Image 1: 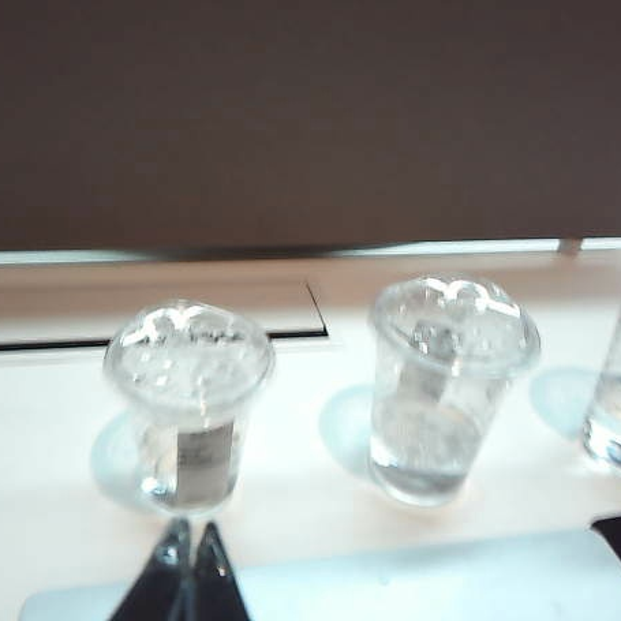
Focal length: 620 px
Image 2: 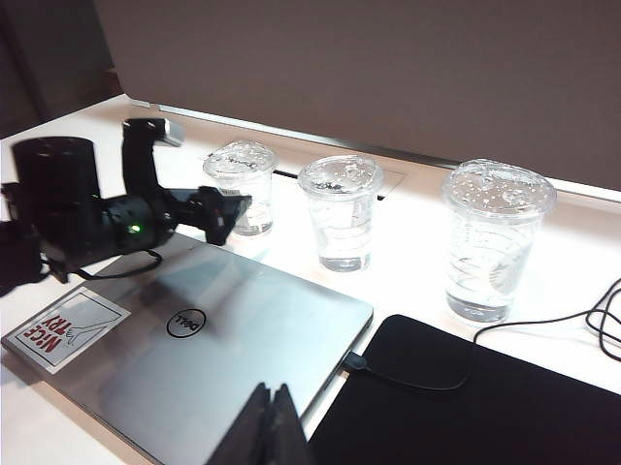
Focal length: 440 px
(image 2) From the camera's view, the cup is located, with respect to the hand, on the right.
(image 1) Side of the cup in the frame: left.
